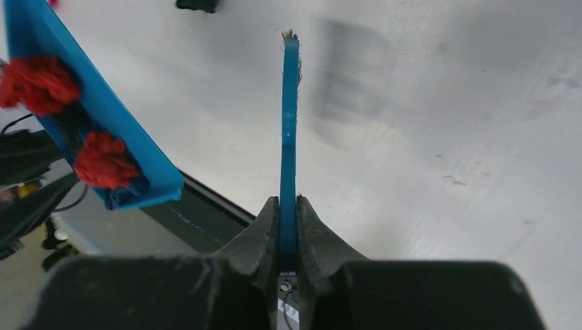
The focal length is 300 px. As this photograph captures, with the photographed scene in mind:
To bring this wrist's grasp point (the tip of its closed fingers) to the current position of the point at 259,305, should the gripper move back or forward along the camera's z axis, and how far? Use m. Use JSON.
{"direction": "back", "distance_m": 0.097}

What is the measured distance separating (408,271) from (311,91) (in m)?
0.26

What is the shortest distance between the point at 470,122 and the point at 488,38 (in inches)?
2.28

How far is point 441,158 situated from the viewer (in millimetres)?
244

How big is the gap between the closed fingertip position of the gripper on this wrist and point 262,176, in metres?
0.22

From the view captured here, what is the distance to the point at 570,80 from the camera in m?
0.18

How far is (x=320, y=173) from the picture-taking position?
1.039 ft

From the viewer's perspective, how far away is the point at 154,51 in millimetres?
376

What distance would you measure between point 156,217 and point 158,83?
0.921ft

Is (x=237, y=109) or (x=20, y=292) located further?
(x=20, y=292)

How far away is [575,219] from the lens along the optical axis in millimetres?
212

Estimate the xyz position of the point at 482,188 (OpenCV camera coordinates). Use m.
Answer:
(0.158, 0.020, 0.237)

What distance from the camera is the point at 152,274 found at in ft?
0.11

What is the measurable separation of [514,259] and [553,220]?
4.7 centimetres

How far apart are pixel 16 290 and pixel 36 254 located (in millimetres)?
333

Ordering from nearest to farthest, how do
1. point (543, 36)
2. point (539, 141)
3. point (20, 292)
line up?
point (543, 36) → point (539, 141) → point (20, 292)

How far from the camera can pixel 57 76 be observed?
0.599ft

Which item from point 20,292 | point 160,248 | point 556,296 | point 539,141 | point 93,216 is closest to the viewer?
point 539,141

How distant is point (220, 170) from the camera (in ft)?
1.32

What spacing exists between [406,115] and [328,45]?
0.294ft

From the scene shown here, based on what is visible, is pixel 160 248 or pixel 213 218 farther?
pixel 160 248

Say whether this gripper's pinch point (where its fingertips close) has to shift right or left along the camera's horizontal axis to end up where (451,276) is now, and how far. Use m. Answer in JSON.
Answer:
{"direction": "right", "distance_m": 0.019}

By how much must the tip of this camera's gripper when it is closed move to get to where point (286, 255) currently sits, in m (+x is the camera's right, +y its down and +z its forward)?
(0.001, 0.017, -0.038)

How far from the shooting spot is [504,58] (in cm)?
19.7

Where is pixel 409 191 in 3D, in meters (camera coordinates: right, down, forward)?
(0.112, 0.025, 0.271)

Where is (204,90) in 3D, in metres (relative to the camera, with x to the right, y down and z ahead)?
(-0.100, -0.088, 0.356)

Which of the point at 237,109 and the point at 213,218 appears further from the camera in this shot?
the point at 213,218
